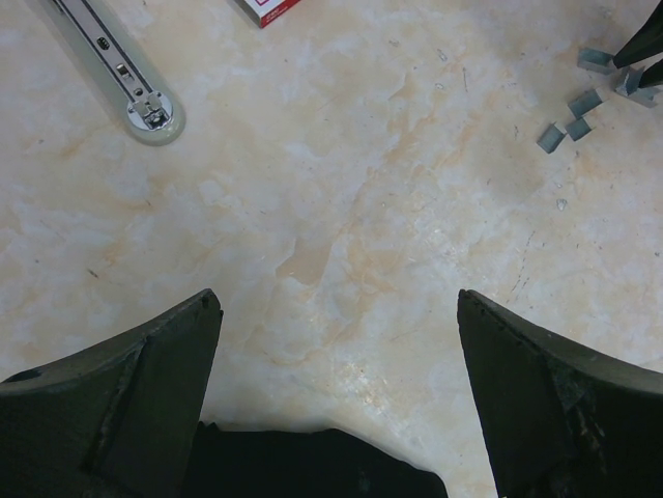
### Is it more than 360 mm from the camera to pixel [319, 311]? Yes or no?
no

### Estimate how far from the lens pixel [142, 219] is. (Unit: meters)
0.262 m

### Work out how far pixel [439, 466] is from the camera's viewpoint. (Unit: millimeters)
275 mm

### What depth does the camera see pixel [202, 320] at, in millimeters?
131 mm

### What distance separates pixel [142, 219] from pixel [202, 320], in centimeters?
16.0 cm

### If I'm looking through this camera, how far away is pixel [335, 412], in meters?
0.268 m

